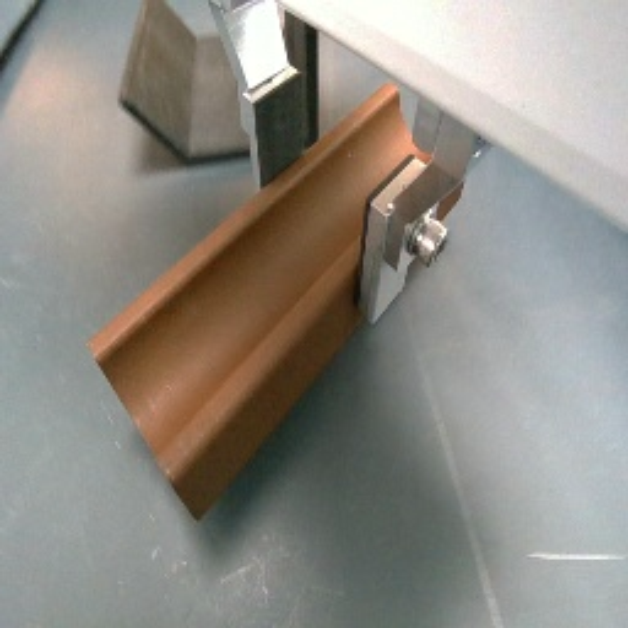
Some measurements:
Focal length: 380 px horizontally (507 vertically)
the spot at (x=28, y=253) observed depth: 19.7 centimetres
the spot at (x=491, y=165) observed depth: 22.1 centimetres
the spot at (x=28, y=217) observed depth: 21.1 centimetres
